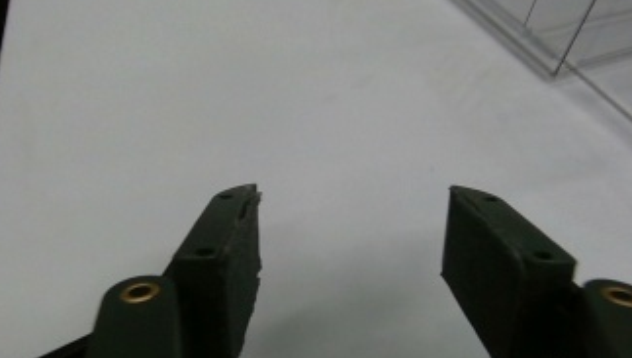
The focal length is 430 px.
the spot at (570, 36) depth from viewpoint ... 22.0 cm
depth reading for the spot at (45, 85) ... 19.4 cm
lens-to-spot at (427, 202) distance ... 15.3 cm
